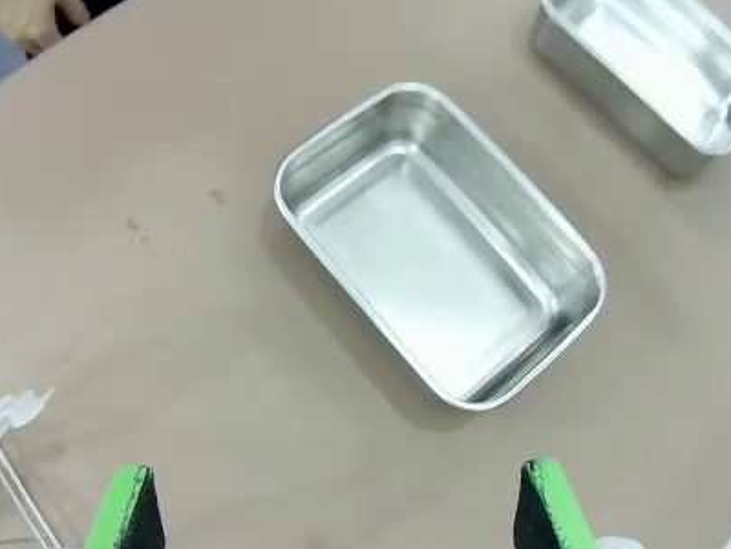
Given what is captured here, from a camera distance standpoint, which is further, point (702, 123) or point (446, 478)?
point (702, 123)

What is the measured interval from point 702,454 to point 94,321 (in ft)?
1.35

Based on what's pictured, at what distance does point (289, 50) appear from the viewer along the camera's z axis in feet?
1.52

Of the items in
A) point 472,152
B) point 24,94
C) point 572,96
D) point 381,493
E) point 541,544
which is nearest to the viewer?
point 541,544

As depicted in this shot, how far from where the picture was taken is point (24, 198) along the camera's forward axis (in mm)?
408

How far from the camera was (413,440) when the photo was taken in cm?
38.6

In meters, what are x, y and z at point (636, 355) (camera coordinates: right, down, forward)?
(0.183, 0.053, 0.418)

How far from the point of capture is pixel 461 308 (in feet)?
1.36

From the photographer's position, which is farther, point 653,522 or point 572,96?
point 572,96

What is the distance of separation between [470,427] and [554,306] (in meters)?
0.10

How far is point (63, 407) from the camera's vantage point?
0.37 metres

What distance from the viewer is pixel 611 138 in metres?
0.47

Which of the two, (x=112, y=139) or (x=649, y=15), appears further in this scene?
(x=649, y=15)

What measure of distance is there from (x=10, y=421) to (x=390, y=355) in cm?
22.6

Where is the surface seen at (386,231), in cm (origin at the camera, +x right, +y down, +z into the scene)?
(1.4, -2.8, 42.5)

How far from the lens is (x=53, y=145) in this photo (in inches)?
16.64

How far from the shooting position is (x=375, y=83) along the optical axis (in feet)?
1.51

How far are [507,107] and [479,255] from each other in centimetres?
12.0

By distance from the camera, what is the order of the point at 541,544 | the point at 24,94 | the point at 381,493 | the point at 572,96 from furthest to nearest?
the point at 572,96 > the point at 24,94 > the point at 381,493 > the point at 541,544

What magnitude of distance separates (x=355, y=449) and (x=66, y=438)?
0.574 ft

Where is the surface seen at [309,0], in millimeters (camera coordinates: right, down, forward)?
(-41, -211, 481)

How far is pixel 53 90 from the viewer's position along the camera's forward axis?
0.44m

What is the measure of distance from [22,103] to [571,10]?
438 mm
